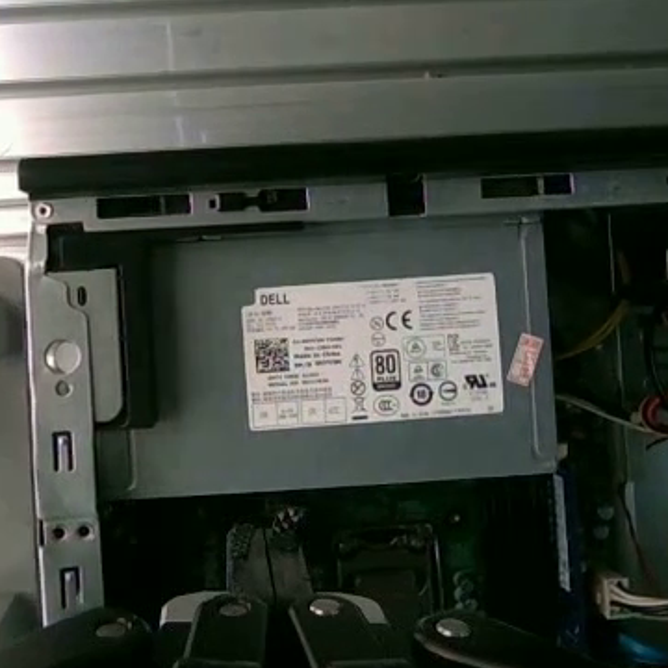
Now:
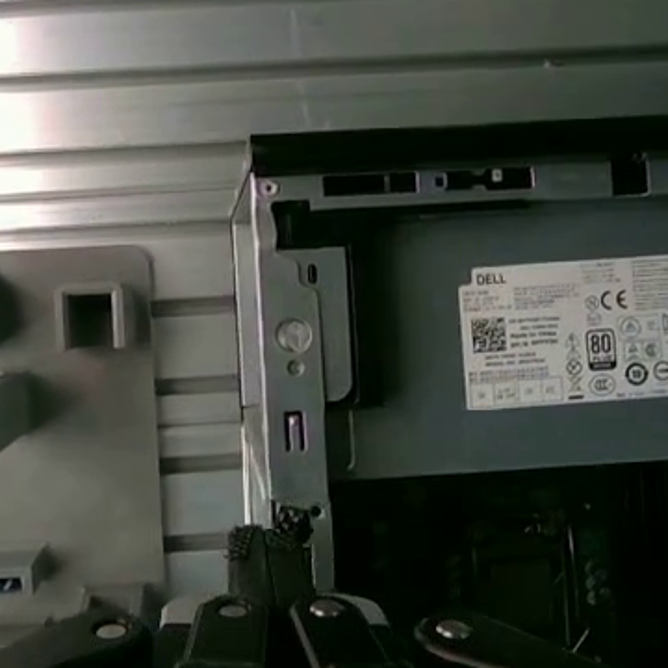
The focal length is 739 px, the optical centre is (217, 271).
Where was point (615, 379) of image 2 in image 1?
[399, 399]
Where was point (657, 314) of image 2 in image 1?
[443, 334]
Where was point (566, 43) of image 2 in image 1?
[443, 55]
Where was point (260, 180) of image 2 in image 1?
[35, 203]
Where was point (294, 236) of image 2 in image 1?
[66, 258]
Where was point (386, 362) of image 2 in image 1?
[168, 382]
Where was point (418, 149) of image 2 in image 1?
[193, 171]
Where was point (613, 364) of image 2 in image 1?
[397, 384]
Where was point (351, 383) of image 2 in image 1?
[121, 403]
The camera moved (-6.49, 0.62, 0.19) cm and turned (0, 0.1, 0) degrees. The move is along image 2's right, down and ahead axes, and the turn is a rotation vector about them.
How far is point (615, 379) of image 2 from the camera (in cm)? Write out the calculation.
Match in image 1: (399, 399)
Lens distortion: small
With the camera's turn undone = (399, 399) rotated by (0, -0.1, 0) degrees = (398, 399)
Disparity in x = 398 - 615 = -217 px
Pixels from centre = 398 - 217 = 181 px
Depth = (focal length * move right - pixels from centre * move ahead) / disparity = (739 * (-6.49) - 181 * 0.19) / (-217) = (-4796.11 - 34.39) / (-217) = -4830.5 / (-217) = 22.3 cm
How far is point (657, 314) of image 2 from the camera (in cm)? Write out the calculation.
Match in image 1: (443, 334)
Lens distortion: small
With the camera's turn undone = (443, 334) rotated by (0, -0.1, 0) degrees = (442, 334)
Disparity in x = 442 - 657 = -215 px
Pixels from centre = 442 - 217 = 225 px
Depth = (focal length * move right - pixels from centre * move ahead) / disparity = (739 * (-6.49) - 225 * 0.19) / (-215) = (-4796.11 - 42.75) / (-215) = -4838.86 / (-215) = 22.5 cm
